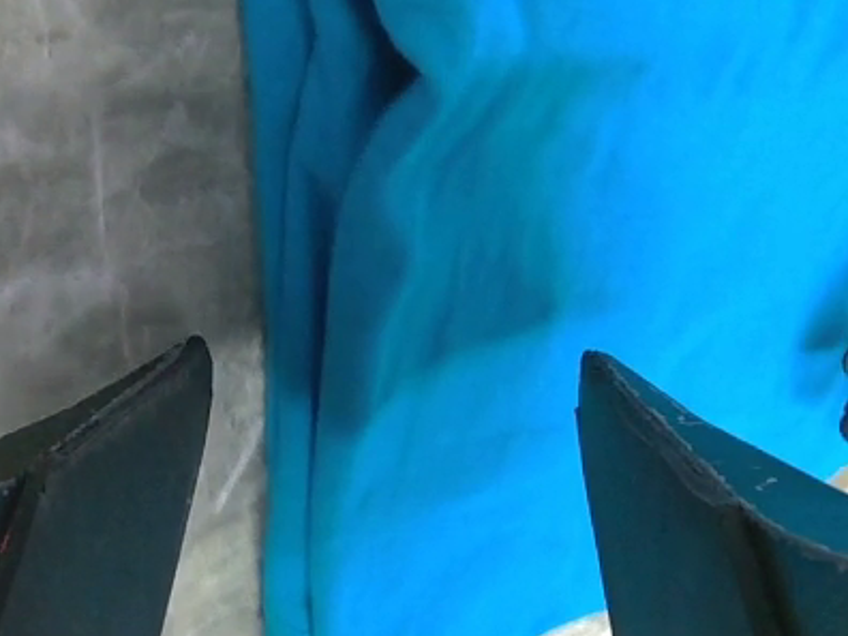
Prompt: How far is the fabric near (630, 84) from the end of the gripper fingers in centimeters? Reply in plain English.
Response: The fabric near (630, 84) sits 6.7 centimeters from the gripper's fingertips.

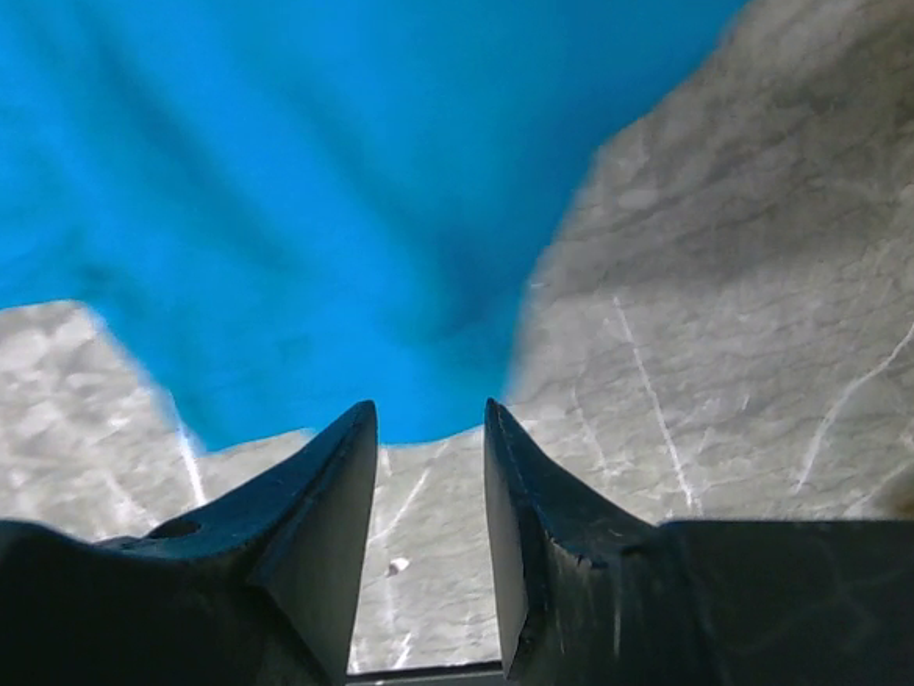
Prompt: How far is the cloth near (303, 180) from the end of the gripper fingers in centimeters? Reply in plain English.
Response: The cloth near (303, 180) sits 7.3 centimeters from the gripper's fingertips.

